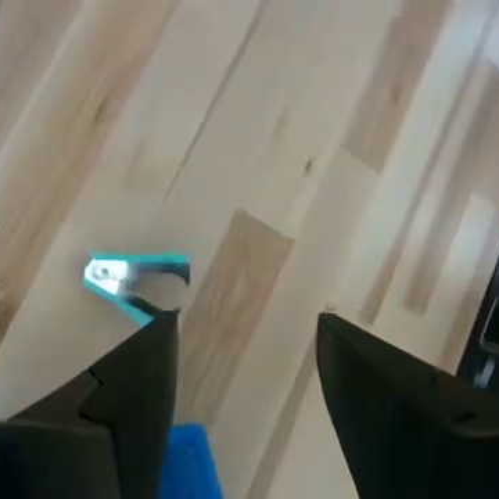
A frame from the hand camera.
The teal stapler remover at pixel 133,272 closer than 20 cm to the fingertips? Format: JSON

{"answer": true}

